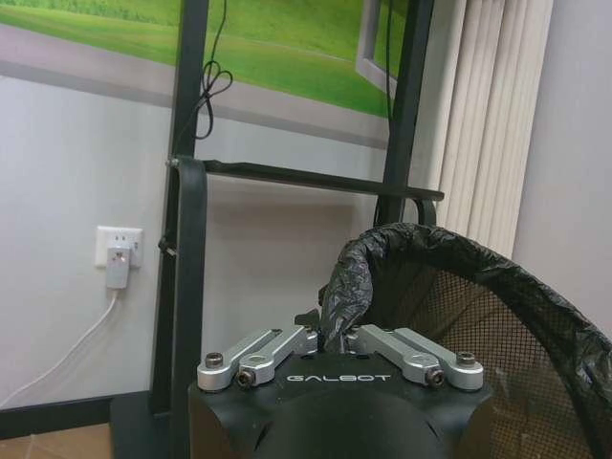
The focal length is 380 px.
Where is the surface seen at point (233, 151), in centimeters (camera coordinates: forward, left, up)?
(86.4, 16.8, 19.2)

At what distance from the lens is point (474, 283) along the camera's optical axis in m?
0.291

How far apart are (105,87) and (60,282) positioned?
0.396m

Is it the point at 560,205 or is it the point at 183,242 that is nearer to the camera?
the point at 183,242

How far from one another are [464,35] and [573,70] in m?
0.361

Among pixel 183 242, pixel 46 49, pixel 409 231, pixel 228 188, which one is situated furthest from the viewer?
pixel 228 188

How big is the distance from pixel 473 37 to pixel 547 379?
0.944 metres

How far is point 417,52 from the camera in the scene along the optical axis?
898 millimetres

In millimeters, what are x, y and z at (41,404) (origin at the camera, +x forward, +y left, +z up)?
(768, 546, -349)

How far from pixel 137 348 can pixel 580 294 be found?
1.139 metres

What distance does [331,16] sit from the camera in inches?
36.00

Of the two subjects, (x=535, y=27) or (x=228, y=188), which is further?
(x=535, y=27)

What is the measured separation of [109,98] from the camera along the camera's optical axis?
28.86 inches

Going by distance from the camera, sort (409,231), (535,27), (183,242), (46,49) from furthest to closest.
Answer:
(535,27), (46,49), (183,242), (409,231)

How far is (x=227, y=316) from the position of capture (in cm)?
92.0

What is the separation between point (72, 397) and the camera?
0.791 m

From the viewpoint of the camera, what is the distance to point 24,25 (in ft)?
2.156

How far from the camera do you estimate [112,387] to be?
2.706ft

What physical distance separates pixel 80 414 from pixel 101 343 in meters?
0.158

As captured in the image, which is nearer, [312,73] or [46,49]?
[46,49]

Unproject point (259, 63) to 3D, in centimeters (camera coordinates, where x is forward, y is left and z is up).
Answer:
(85.5, 10.8, 39.1)

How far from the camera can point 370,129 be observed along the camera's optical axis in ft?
3.355

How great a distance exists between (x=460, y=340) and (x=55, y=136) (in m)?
0.770
